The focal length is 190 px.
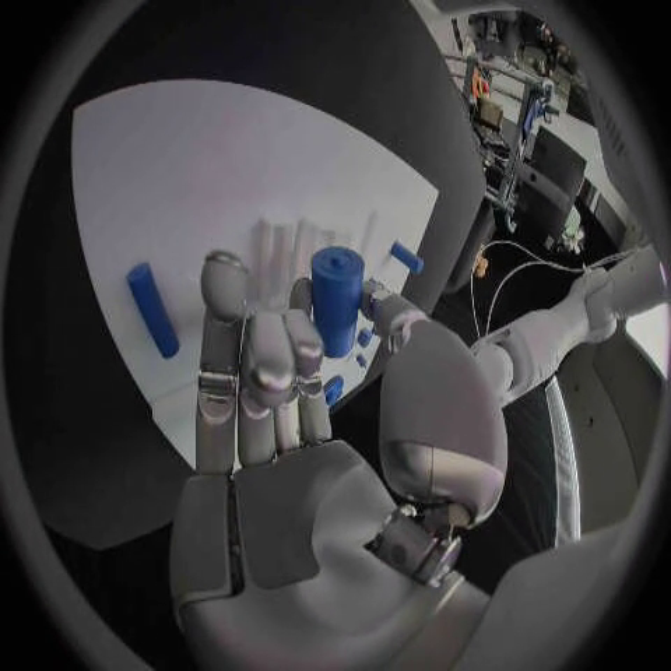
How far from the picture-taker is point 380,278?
9.62 inches

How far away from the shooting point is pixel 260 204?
0.104 metres

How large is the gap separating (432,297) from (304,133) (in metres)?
0.574

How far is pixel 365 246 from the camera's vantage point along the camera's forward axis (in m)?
0.189

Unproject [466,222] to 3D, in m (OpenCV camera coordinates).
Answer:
(0.399, -0.262, 0.429)

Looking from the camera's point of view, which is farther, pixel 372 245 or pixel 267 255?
pixel 372 245

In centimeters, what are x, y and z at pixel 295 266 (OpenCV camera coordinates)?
(-2.7, -4.4, 14.6)

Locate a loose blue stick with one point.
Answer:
(153,309)

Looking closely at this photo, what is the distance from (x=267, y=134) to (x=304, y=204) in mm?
48

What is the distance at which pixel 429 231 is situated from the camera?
0.945ft

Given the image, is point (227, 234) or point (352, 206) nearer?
point (227, 234)

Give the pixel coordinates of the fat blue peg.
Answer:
(336,298)

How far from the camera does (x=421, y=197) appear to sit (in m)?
0.212

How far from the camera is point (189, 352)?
12.0 cm

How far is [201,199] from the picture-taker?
7.9 centimetres

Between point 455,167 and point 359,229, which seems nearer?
point 359,229

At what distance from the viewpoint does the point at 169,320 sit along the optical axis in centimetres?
9.3

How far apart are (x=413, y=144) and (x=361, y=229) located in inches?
4.18

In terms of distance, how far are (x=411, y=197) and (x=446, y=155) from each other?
108 mm

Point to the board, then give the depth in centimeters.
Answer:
[210, 169], 7.4 centimeters
